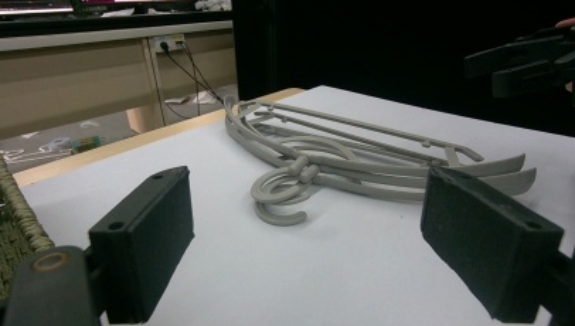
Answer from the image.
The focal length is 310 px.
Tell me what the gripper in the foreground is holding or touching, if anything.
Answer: The gripper isn't holding or touching anything.
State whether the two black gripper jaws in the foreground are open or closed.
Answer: Open, spread apart
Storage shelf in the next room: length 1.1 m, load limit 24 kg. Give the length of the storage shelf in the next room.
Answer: 1.1 m
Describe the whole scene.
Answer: A few grey clothes hangers lie stacked together on a white tabletop, with a black two-jaw gripper in the foreground. Part of a woven item shows at the left edge, and another dark gripper-like device is at the upper right. Behind the table are a desk with cables plugged in and some clutter on the floor.
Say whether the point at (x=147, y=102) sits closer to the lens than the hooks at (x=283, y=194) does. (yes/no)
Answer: No
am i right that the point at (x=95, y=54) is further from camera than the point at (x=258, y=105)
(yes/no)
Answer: Yes
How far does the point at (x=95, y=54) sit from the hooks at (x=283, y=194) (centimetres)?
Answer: 150.4 centimeters
